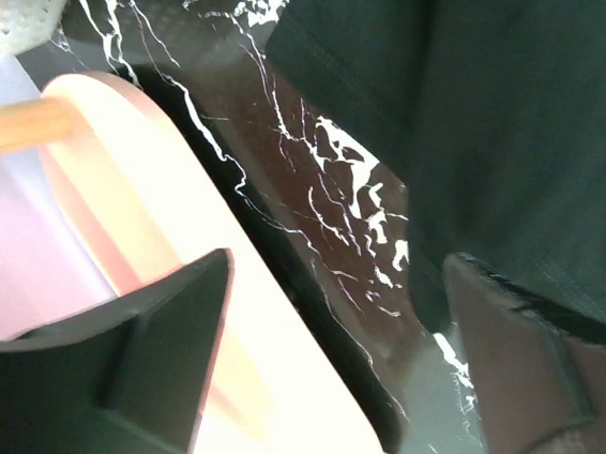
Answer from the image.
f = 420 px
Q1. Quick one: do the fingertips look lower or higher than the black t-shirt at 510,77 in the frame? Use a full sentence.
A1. In the frame, the fingertips appear lower than the black t-shirt at 510,77.

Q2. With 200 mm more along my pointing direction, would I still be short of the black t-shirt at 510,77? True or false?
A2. false

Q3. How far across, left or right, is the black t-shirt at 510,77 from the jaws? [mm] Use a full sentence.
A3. Compared with the fingertips, the black t-shirt at 510,77 sits off to the side by 69 mm to the right.

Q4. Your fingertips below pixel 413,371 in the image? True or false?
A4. False.

